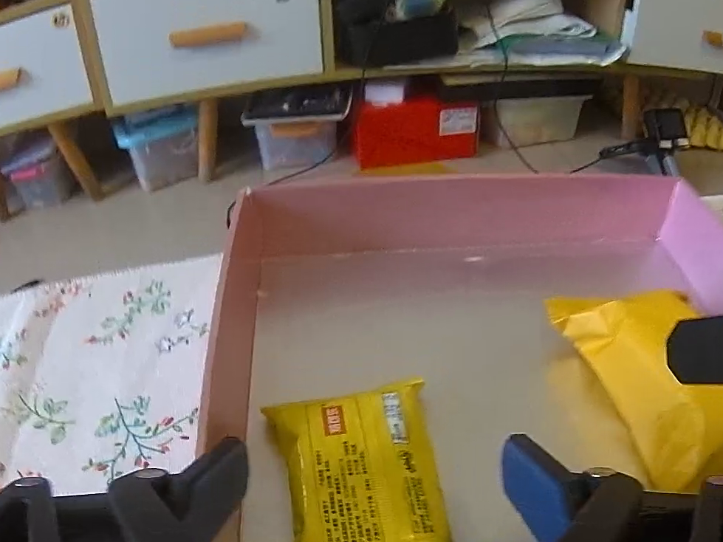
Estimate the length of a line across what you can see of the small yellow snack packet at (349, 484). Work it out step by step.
Real size ≈ 5.0 cm
Edge pixels: (290, 495), (436, 468)
Size in pixels = √((436 - 290)² + (495 - 468)²) = 148 px
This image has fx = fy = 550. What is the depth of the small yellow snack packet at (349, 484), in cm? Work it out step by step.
Depth = focal length × real size / size in pixels = 550 × 5.0 / 148 = 18.6 cm
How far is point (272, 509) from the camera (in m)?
0.19
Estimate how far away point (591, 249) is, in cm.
30.1
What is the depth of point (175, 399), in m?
0.23
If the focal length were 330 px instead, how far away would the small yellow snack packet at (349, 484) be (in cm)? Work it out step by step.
Depth = focal length × real size / size in pixels = 330 × 5.0 / 148 = 11.1 cm
